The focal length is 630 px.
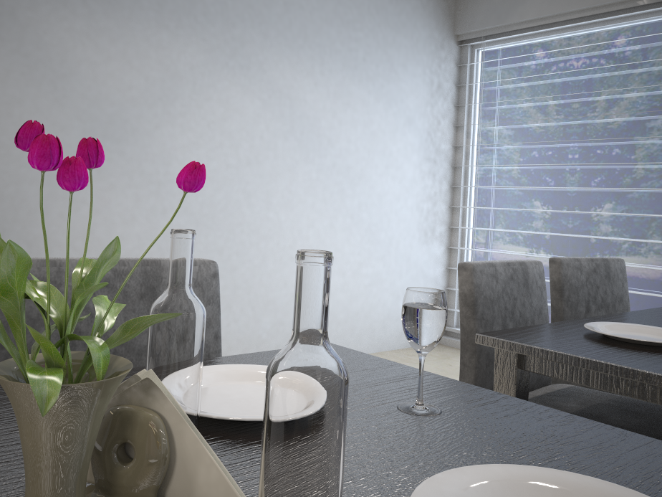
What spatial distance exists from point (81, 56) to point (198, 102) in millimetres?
584

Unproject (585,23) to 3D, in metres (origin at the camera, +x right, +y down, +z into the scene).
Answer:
(1.52, -1.34, 3.69)

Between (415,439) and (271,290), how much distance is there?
2.77m

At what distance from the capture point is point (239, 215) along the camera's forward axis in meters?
3.22

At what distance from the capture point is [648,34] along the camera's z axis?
3493 millimetres

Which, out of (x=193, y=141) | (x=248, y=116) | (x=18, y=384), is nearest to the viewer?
(x=18, y=384)

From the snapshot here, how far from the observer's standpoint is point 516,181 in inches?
162

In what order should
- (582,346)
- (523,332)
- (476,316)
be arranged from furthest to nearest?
(476,316)
(523,332)
(582,346)

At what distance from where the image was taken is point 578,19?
371cm

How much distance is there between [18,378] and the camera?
43 centimetres

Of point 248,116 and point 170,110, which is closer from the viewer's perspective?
point 170,110

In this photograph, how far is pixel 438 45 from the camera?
4169 mm

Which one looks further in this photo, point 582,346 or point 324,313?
point 582,346

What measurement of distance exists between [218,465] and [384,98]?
3597mm

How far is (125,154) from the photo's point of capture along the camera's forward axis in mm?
2783

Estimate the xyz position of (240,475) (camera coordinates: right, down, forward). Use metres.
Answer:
(-0.08, 0.19, 0.55)

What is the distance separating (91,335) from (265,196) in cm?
293

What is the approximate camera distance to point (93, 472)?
467 millimetres

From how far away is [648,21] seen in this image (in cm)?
349

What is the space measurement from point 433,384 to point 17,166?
219cm

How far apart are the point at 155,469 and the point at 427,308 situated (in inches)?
14.6

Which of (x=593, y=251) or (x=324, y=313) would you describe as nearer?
(x=324, y=313)

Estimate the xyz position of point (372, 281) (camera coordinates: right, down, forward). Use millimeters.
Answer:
(252, 199, 3919)
